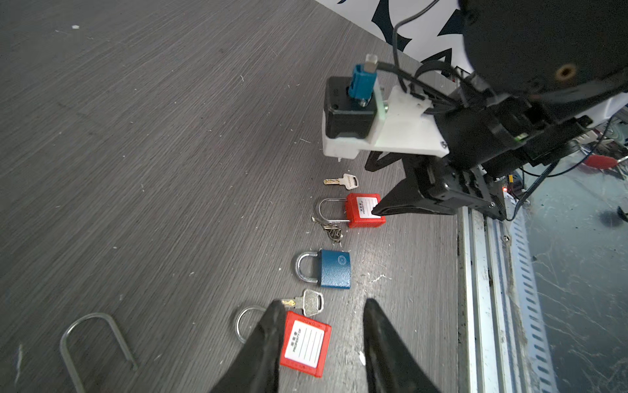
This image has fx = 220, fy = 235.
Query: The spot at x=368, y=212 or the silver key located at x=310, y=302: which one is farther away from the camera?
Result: the spot at x=368, y=212
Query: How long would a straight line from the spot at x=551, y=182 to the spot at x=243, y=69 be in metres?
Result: 0.656 meters
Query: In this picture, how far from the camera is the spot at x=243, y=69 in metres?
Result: 0.352 meters
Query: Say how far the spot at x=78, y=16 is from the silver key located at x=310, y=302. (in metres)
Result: 0.467 meters
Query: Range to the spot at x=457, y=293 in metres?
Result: 0.292 meters
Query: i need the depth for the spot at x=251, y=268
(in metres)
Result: 0.229 meters
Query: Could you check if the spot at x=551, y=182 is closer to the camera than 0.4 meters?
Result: no
